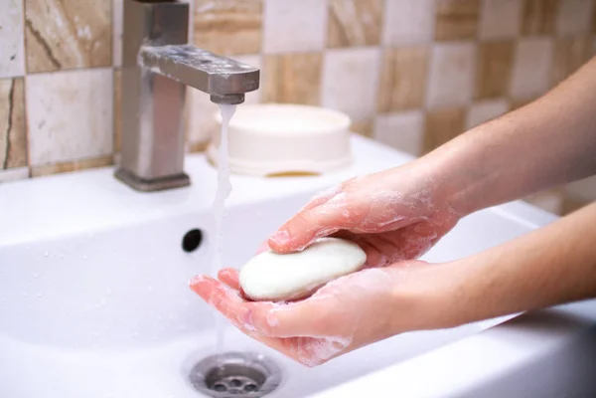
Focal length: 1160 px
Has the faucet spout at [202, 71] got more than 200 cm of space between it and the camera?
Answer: No
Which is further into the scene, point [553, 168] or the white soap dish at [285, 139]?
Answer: The white soap dish at [285, 139]
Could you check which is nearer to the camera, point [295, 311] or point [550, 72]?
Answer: Point [295, 311]
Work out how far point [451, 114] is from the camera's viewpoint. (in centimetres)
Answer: Approx. 130.9 cm
